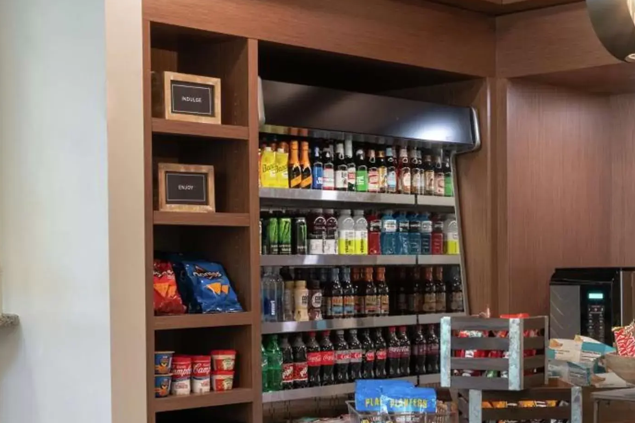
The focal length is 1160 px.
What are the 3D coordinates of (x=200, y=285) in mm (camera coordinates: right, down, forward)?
(-419, 271, 4299)

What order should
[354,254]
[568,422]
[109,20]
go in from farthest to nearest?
1. [354,254]
2. [109,20]
3. [568,422]

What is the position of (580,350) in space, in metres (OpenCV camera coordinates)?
(0.63, 0.33, 2.73)

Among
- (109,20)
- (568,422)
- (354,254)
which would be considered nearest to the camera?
(568,422)

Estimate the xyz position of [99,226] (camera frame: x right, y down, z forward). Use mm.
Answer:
(-714, 55, 3982)

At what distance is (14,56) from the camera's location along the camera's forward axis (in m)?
4.43

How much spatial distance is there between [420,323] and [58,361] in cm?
171

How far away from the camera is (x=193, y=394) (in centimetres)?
421

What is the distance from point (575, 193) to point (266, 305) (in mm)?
1898

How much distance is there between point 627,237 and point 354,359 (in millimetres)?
1799

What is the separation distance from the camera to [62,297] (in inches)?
163

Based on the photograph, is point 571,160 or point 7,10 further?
point 571,160

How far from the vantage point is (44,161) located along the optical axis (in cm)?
425

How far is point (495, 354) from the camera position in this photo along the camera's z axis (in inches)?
105

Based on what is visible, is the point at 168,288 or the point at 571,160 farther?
the point at 571,160

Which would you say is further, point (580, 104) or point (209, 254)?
point (580, 104)

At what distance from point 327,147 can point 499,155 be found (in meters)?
0.88

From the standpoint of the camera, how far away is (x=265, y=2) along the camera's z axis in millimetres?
4461

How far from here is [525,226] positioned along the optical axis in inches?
213

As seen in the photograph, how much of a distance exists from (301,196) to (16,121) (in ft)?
3.54

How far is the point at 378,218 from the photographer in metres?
5.19

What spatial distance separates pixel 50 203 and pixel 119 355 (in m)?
0.63

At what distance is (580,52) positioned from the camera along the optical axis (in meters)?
5.10
